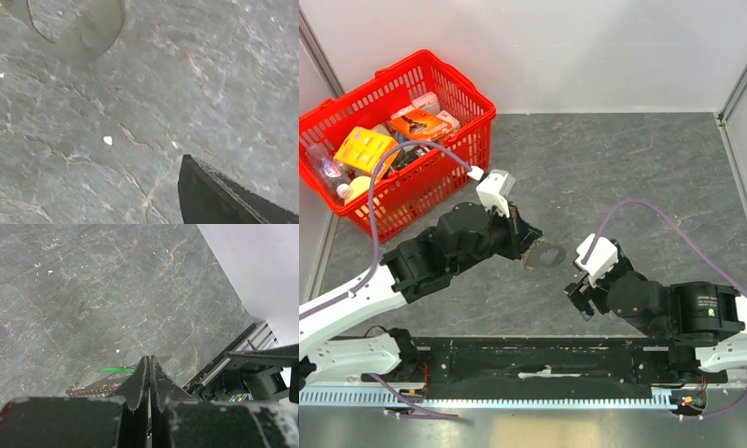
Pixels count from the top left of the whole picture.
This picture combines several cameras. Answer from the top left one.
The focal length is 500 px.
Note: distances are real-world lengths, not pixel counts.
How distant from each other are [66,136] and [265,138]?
17.0 centimetres

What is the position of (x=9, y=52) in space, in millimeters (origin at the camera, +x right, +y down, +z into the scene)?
(-111, -47, 383)

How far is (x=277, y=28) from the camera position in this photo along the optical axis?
47.1cm

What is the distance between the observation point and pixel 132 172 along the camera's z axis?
0.393m

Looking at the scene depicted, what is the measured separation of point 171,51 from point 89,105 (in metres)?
0.088

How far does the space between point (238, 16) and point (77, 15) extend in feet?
0.478

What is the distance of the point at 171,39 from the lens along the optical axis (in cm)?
43.3

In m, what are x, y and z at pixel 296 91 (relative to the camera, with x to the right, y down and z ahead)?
(0.125, -0.018, 0.460)

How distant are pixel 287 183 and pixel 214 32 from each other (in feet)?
0.462

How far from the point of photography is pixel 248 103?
442 millimetres

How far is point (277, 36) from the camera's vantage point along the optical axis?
1.538ft

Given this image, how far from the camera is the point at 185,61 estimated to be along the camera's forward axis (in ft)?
1.416

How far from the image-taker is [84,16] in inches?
16.20

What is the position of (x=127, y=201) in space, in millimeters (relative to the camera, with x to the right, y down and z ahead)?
(-18, 69, 386)

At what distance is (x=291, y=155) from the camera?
44.4 cm

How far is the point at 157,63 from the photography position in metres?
0.423
